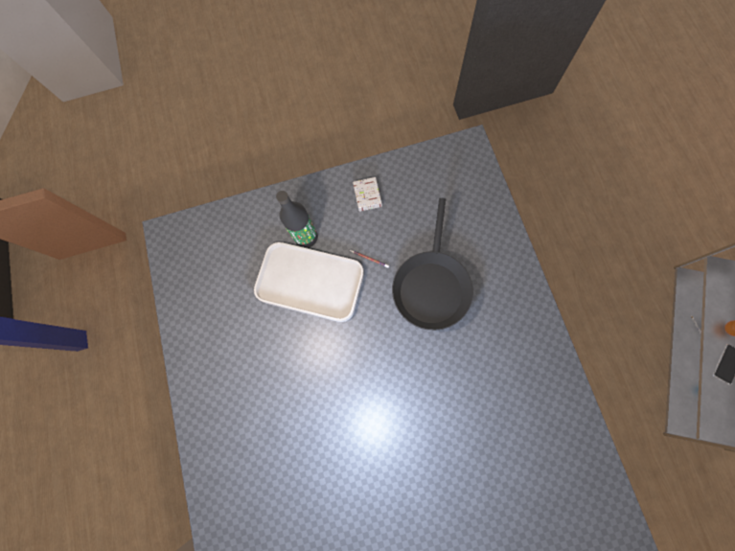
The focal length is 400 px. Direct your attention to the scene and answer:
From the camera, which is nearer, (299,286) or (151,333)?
(299,286)

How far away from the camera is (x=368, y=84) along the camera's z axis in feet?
7.830

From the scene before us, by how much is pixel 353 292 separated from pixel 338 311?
7.4cm

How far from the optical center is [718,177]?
2.125 m

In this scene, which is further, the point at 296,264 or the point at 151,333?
the point at 151,333

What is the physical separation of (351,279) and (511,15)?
4.365 ft

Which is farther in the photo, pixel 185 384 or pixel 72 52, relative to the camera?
pixel 72 52

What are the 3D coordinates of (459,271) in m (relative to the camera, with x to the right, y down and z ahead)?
(0.280, -0.012, 1.220)

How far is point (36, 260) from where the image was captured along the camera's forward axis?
7.301ft

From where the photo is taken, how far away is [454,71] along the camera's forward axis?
237.7 cm

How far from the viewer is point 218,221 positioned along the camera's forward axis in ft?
4.370

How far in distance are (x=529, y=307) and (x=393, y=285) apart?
41.6cm

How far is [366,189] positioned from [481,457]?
0.868 metres

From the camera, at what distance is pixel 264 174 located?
2.278 meters

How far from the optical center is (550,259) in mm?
2067

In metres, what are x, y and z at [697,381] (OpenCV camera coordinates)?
(1.547, 0.499, 1.865)

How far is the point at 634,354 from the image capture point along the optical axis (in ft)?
6.326
